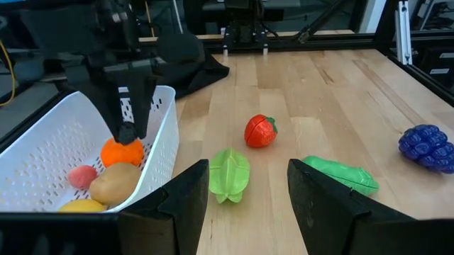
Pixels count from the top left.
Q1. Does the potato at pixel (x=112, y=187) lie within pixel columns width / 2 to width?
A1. No.

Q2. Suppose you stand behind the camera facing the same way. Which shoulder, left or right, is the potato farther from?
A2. Right.

